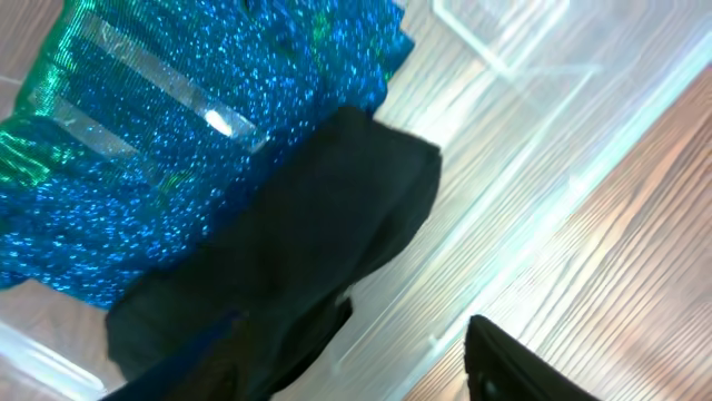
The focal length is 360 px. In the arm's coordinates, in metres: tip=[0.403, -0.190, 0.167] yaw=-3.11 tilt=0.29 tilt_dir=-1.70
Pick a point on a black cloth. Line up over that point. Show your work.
Black cloth: pixel (302, 238)
Spot straight below the gripper: (348, 243)
Error right in the picture ≈ -0.023 m
Error up in the picture ≈ 0.003 m
Picture right, in the arm's axes = (cos(yaw), sin(yaw)) = (cos(-3.11), sin(-3.11)) = (-1.000, -0.032)
Picture up, in the arm's axes = (-sin(yaw), cos(yaw)) = (0.032, -1.000)
Move = error right × picture right + error up × picture up = -0.023 × (-1.000, -0.032) + 0.003 × (0.032, -1.000) = (0.023, -0.002) m
Goal = tip + move = (0.403, -0.190) + (0.023, -0.002) = (0.426, -0.192) m
Length of the move = √(0.023² + (-0.002)²) = 0.023 m
Lined up before moving (within 0.02 m)? 0.023 ≥ 0.02, so no
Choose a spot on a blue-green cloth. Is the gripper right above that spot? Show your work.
Blue-green cloth: pixel (157, 146)
Spot straight below the gripper: (348, 243)
Error right in the picture ≈ -0.101 m
Error up in the picture ≈ 0.045 m
Picture right, in the arm's axes = (cos(yaw), sin(yaw)) = (cos(-3.11), sin(-3.11)) = (-1.000, -0.032)
Picture up, in the arm's axes = (-sin(yaw), cos(yaw)) = (0.032, -1.000)
Move = error right × picture right + error up × picture up = -0.101 × (-1.000, -0.032) + 0.045 × (0.032, -1.000) = (0.102, -0.042) m
Goal = tip + move = (0.403, -0.190) + (0.102, -0.042) = (0.505, -0.232) m
Length of the move = √(0.102² + (-0.042)²) = 0.110 m
Lined up (within 0.02 m)? 0.110 ≥ 0.02, so no
